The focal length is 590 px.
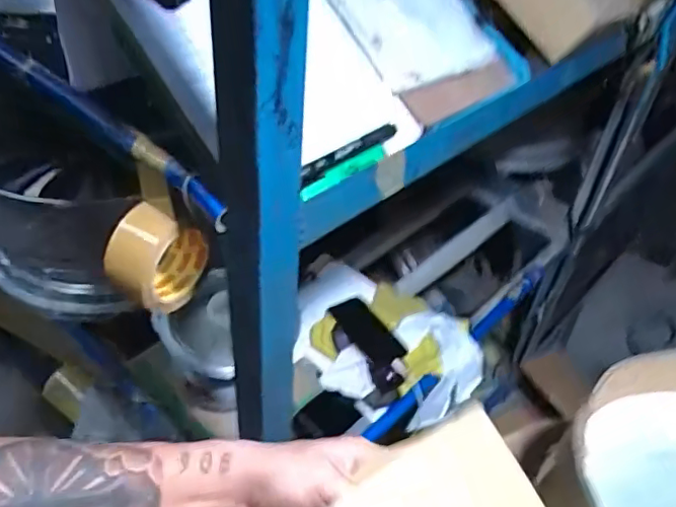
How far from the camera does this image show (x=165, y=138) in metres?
0.555

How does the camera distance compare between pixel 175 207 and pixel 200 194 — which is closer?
pixel 200 194

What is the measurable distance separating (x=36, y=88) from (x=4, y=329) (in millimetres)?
1417

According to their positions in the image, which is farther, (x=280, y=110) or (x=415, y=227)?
(x=415, y=227)

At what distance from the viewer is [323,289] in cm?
114.0

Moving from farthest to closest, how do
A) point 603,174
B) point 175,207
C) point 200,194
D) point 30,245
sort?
1. point 603,174
2. point 30,245
3. point 175,207
4. point 200,194

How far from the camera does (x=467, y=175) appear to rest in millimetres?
1508

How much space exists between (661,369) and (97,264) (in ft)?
3.000

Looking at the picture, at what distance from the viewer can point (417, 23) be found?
81.8 centimetres

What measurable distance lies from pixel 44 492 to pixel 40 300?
872 mm

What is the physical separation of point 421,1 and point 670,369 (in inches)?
22.55

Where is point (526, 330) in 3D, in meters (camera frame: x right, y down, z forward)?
(0.568, 0.230, 1.780)

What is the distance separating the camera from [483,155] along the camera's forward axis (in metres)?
1.483

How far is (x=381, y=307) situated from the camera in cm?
119.8

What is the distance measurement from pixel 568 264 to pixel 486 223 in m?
0.267

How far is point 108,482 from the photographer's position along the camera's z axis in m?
0.402

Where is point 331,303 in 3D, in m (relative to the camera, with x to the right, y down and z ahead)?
(-0.012, 0.097, 1.150)

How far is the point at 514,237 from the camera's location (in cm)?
172.3

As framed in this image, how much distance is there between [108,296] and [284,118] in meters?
0.830

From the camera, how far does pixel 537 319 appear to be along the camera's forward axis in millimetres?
1731

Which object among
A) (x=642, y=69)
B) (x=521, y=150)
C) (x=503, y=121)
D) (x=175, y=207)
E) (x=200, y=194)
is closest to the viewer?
(x=200, y=194)

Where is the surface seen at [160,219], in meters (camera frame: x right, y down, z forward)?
(-0.166, -0.032, 0.555)

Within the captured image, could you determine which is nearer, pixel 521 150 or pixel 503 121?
pixel 503 121
